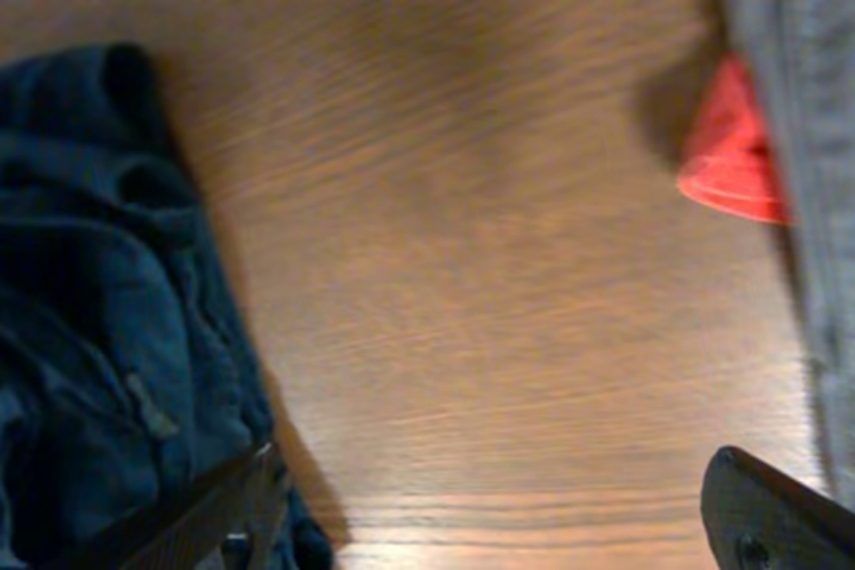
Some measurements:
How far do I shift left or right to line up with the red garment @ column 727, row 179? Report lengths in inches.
2.7 inches right
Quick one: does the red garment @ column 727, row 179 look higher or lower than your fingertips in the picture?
Higher
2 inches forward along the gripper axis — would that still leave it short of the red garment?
Yes
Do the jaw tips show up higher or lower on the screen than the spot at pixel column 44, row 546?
Higher
